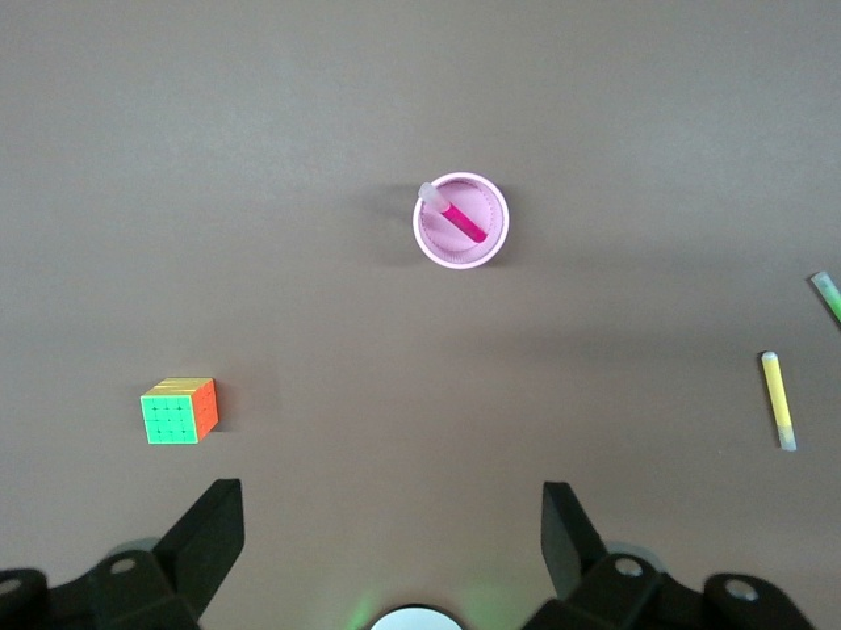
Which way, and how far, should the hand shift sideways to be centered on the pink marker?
Right 0.8 inches.

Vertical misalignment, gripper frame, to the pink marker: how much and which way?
Up 5.6 inches.

